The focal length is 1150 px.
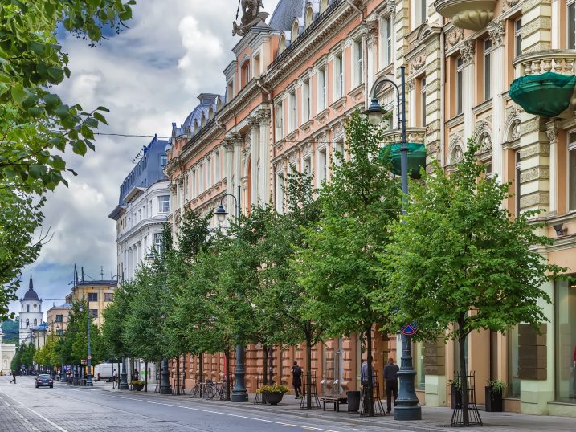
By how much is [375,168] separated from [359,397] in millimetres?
6844

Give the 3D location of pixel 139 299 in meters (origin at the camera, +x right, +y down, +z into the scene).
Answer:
(-9.34, 5.27, 72.68)

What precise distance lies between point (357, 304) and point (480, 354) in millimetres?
5070

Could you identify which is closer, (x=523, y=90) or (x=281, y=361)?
(x=523, y=90)

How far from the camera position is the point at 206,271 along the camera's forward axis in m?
55.4

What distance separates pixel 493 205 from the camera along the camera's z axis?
88.1 ft

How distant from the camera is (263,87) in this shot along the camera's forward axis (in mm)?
62983

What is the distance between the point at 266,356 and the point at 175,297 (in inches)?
579

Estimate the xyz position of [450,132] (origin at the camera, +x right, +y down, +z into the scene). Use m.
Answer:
(5.28, -2.73, 37.45)

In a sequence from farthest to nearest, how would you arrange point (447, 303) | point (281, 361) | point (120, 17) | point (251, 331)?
point (281, 361), point (251, 331), point (447, 303), point (120, 17)

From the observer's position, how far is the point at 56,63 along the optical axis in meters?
9.45

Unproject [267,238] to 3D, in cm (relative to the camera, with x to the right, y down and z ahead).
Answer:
(-76, 87, 4397)

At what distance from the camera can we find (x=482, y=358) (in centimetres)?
3498

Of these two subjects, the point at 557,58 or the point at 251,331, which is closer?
the point at 557,58

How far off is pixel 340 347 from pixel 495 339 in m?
16.8

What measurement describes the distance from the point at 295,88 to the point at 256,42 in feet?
25.5

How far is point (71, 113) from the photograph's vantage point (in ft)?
29.3

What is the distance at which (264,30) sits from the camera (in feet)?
208

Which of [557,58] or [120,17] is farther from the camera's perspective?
[557,58]

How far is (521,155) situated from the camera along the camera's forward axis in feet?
104

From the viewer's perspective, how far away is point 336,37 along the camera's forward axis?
51405 mm

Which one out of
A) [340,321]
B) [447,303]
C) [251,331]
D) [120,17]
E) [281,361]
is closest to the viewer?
[120,17]

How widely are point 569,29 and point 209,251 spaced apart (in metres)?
31.4
